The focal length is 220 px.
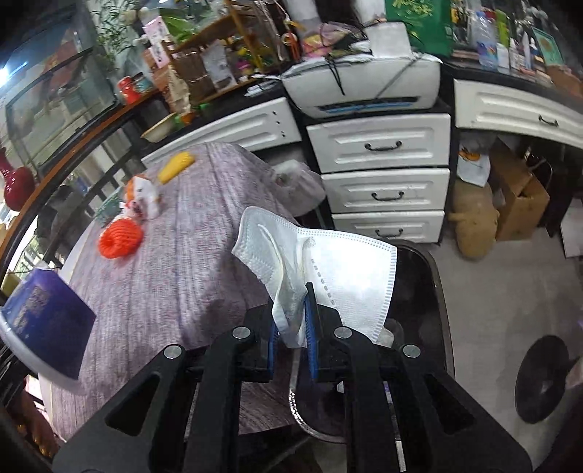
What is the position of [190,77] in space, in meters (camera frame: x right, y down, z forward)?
(-0.442, -0.688, 0.718)

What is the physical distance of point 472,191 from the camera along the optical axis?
0.669m

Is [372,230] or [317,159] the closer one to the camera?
[317,159]

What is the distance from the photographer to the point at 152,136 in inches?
29.66

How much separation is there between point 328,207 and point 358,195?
136 mm

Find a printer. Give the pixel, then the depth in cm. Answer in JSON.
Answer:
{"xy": [364, 84], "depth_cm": 43.0}

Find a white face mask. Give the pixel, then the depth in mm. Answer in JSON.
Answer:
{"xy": [328, 262], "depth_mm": 140}

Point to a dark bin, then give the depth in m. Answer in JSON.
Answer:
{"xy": [434, 291], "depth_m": 0.266}

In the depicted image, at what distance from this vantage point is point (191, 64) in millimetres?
693

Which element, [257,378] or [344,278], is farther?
[344,278]

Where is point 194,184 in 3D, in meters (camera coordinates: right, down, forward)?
(-0.165, -0.086, 0.344)

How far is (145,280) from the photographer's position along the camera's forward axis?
0.221 m

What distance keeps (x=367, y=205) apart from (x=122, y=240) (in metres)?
0.729

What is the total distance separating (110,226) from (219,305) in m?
0.253

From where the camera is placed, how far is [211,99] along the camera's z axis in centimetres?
78.3

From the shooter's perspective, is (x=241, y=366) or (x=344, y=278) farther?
(x=344, y=278)

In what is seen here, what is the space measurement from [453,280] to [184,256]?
36.54 inches

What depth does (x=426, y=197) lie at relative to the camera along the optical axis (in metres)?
0.660

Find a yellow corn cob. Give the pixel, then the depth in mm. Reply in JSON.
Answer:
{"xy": [177, 167], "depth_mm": 415}

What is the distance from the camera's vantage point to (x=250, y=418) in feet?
0.632

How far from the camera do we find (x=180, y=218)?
28.2 centimetres
